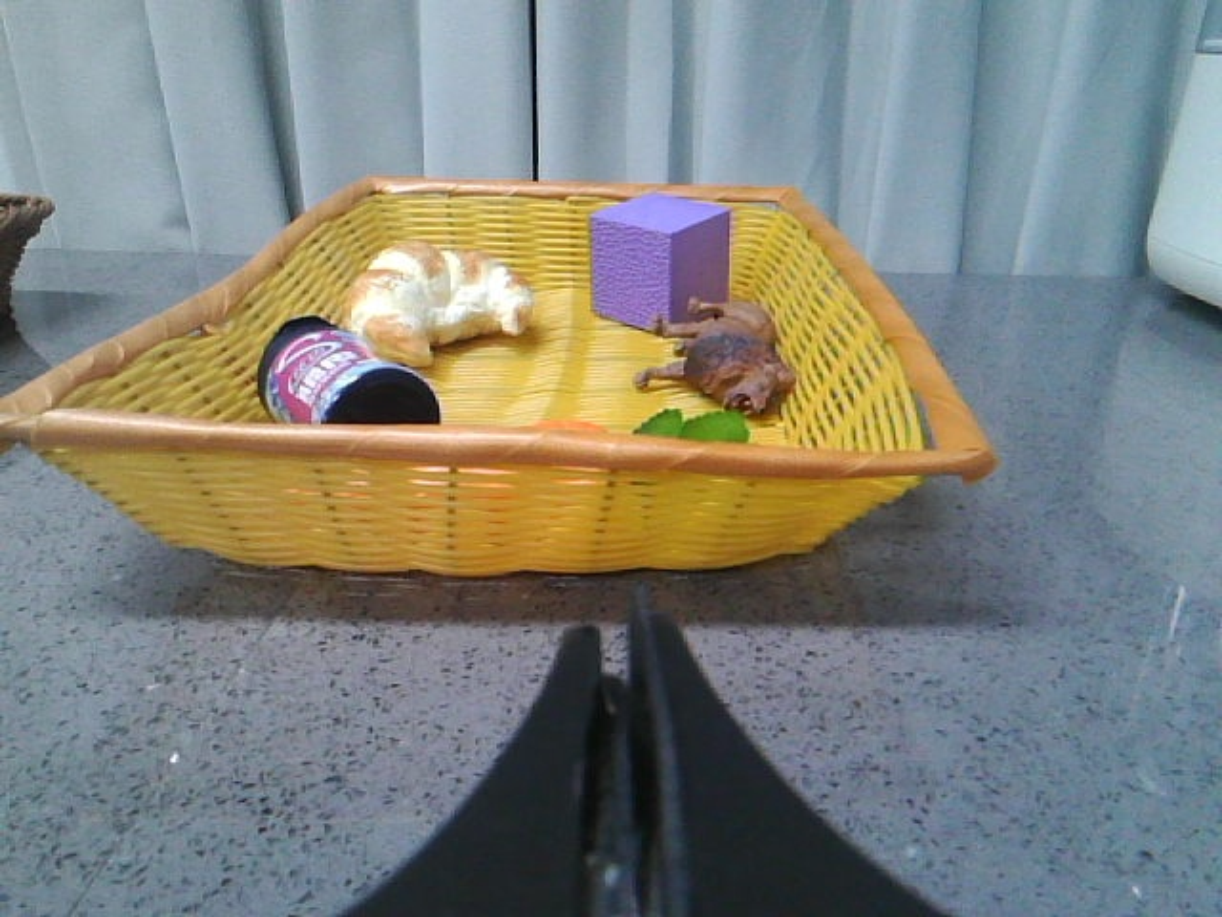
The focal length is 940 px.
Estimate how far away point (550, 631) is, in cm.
28.7
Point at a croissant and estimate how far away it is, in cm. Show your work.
Position in the image: (438, 291)
Edges: (349, 292), (533, 325)
Size in pixels = √((533 - 349)² + (325 - 292)²) = 187 px
Real size ≈ 9.6 cm
Depth = focal length · real size / size in pixels = 940 · 9.6 / 187 = 48.3 cm
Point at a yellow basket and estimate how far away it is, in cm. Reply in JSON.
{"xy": [459, 490], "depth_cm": 26.9}
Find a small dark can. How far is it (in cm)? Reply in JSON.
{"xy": [346, 377], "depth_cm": 33.9}
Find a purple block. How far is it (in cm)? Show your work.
Position in the image: (659, 256)
Edges: (592, 261), (730, 261)
Size in pixels = 730 - 592 = 138 px
Real size ≈ 7.9 cm
Depth = focal length · real size / size in pixels = 940 · 7.9 / 138 = 53.8 cm
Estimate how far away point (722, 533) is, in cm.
28.8
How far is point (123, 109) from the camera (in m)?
0.734
